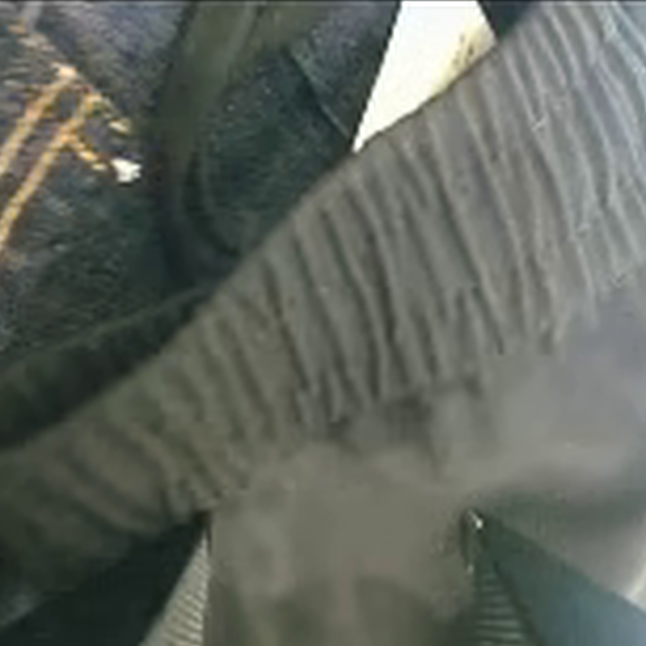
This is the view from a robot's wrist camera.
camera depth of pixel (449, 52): 20.4 centimeters
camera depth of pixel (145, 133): 15.4 centimeters
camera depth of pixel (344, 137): 18.8 centimeters
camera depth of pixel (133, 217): 15.7 centimeters
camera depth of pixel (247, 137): 17.0 centimeters
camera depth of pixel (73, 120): 14.4 centimeters
